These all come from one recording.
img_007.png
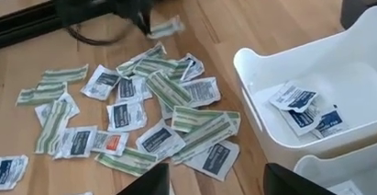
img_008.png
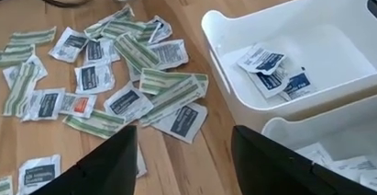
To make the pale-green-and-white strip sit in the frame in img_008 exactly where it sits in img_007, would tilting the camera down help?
No.
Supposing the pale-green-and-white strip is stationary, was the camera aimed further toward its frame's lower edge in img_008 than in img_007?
Yes.
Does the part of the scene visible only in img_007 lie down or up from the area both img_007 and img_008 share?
Up.
